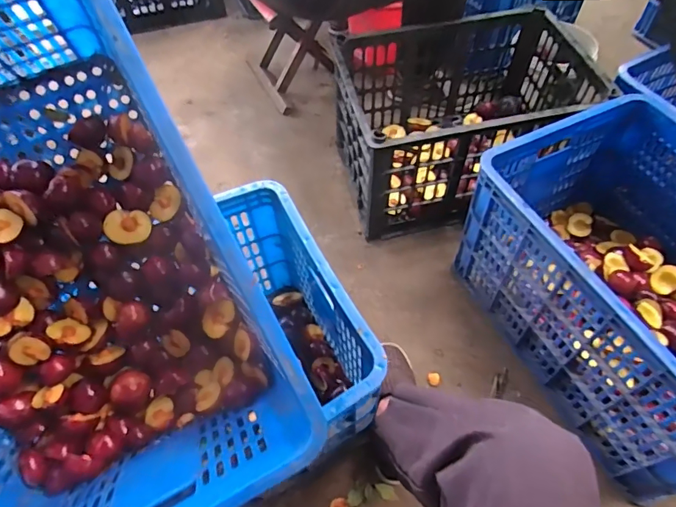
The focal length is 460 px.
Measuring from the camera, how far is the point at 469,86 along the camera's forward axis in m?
1.134

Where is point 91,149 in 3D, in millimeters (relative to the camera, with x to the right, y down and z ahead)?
(-340, -144, 638)

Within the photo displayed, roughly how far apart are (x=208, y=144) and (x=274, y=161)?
19.8cm

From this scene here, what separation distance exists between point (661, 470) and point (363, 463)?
43.1 cm

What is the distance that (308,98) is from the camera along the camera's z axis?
1.284 m

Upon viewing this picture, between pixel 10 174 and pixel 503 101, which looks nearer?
pixel 10 174

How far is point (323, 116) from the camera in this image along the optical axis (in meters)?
1.274

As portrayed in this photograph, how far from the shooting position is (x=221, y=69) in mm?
1375

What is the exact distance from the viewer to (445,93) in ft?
3.729

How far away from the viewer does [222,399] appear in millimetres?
607

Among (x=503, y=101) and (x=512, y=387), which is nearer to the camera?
(x=512, y=387)

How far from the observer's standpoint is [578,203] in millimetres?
970

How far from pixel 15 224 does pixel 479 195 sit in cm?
67.6

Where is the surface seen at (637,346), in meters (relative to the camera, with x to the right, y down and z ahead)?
(0.386, 0.120, 0.583)

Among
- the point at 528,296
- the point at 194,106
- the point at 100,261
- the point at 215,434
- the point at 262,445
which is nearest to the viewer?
the point at 262,445

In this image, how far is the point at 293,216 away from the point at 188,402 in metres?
0.299

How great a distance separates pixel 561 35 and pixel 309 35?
2.030ft

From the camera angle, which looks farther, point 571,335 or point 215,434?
point 571,335

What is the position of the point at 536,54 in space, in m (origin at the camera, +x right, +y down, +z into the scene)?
(0.462, -0.462, 1.054)

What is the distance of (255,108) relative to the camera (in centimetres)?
128.8

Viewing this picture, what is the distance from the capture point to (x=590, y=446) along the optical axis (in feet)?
2.550

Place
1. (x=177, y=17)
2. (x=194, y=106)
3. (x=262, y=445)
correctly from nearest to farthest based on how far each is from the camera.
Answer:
(x=262, y=445), (x=194, y=106), (x=177, y=17)

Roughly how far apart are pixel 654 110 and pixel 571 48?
24.3 cm
